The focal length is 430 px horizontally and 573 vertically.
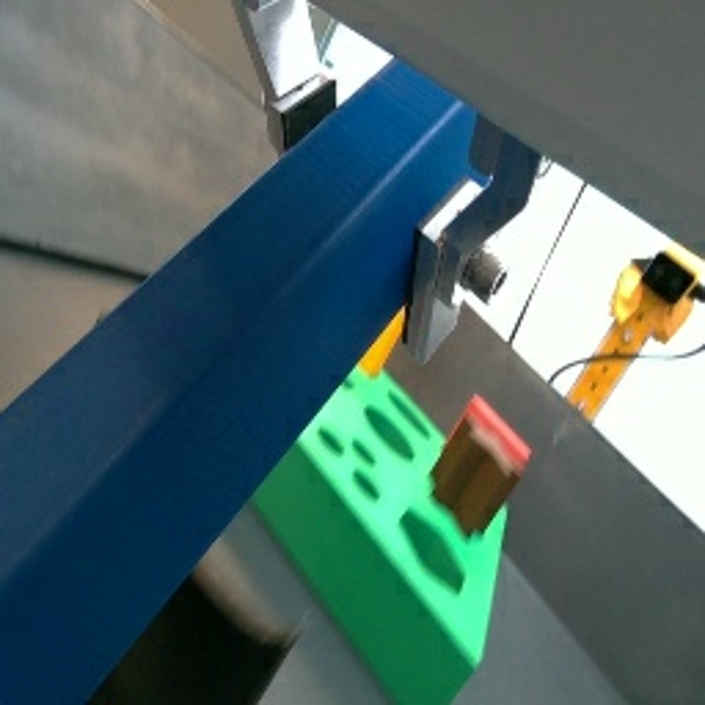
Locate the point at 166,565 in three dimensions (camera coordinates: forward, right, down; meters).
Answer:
(0.095, -0.039, 0.036)

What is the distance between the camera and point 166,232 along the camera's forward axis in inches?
15.91

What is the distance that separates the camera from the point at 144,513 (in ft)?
0.282

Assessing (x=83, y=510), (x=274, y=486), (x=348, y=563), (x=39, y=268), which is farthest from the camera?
(x=39, y=268)

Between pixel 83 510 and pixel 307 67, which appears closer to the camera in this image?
pixel 83 510

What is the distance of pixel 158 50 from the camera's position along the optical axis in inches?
16.63

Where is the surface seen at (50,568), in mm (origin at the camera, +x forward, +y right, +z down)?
(76, -53, 29)

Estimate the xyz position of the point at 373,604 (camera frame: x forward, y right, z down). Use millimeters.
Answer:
(242, 16, 107)

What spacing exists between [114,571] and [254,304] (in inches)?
1.94

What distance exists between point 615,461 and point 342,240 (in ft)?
1.572

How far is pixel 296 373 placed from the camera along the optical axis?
4.11 inches

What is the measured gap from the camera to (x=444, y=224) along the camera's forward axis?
0.372ft

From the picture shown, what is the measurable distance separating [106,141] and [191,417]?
35.4 cm

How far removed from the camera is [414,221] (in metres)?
0.117

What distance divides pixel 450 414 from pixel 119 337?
0.478 meters

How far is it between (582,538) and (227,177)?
1.626 ft

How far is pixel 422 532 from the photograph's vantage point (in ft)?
0.977

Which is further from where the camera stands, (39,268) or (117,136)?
(117,136)

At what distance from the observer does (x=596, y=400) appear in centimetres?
52.4

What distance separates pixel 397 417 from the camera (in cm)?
40.7

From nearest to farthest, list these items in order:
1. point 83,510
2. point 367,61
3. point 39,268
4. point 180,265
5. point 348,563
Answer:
point 83,510 < point 180,265 < point 348,563 < point 39,268 < point 367,61

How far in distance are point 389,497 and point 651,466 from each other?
1407mm

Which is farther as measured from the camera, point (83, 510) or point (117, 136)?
point (117, 136)
